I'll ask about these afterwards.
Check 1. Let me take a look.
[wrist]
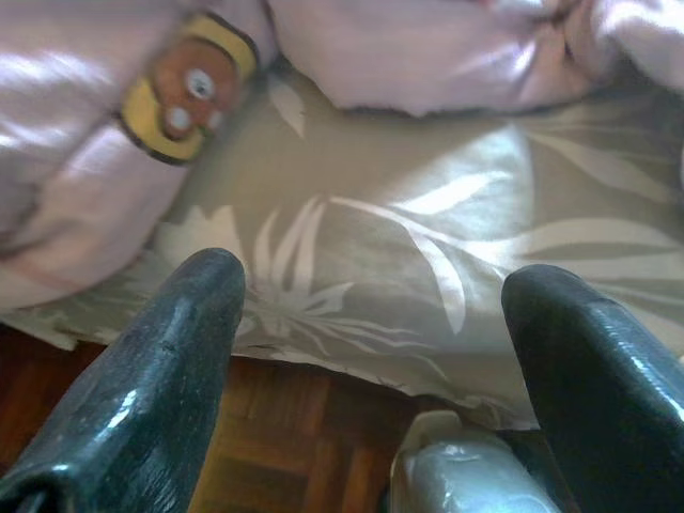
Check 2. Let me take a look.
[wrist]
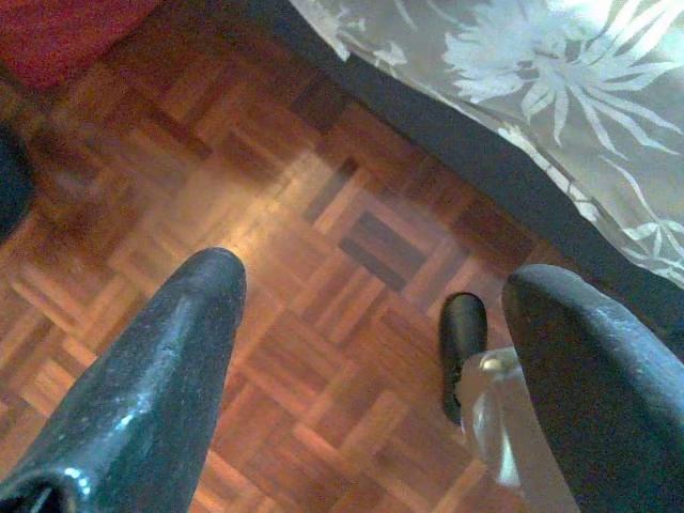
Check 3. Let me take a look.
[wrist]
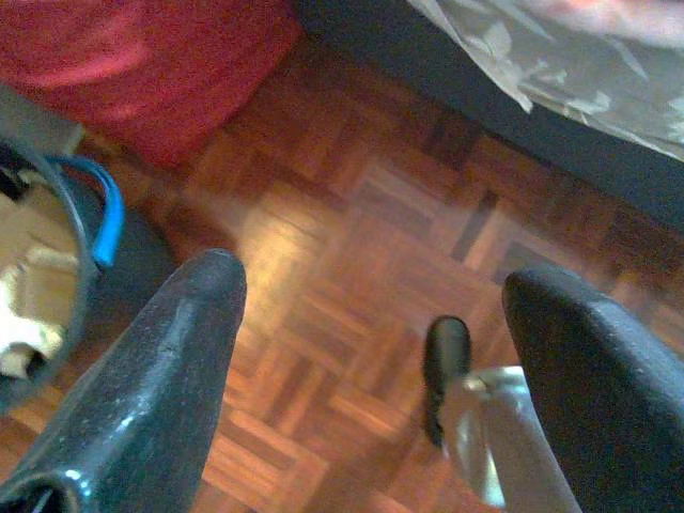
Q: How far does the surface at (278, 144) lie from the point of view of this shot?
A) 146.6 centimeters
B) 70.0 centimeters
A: B
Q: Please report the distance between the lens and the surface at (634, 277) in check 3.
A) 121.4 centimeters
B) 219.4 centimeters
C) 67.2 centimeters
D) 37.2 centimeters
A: C
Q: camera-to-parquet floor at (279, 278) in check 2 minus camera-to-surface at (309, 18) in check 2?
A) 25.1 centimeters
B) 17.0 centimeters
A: A
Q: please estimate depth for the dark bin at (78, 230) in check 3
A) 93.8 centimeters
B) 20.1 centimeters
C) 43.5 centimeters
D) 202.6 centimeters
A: C
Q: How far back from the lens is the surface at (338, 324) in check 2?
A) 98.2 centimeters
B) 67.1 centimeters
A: B
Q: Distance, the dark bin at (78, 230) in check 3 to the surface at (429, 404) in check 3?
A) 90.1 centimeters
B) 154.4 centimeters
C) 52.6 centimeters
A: C
